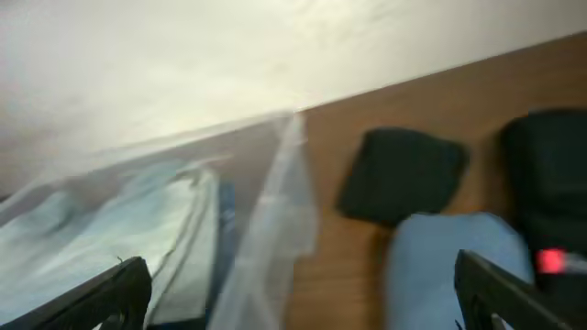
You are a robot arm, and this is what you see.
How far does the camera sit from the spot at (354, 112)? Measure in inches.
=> approximately 21.6 in
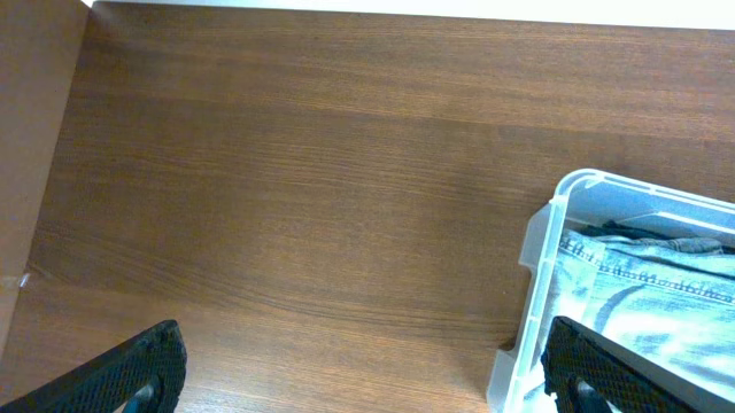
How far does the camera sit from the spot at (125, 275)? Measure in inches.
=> approximately 19.5 in
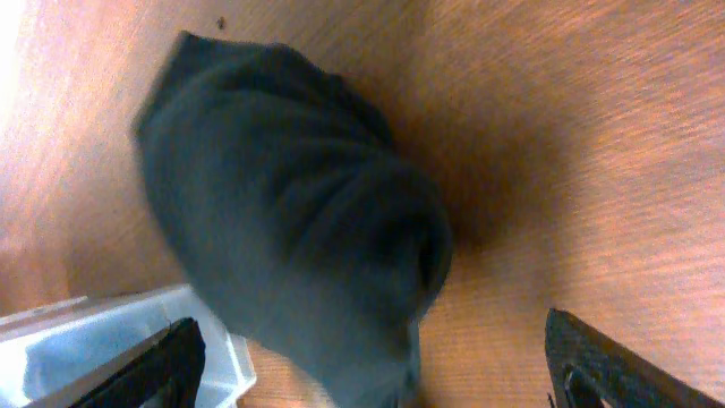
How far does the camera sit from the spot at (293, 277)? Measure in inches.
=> approximately 3.8 in
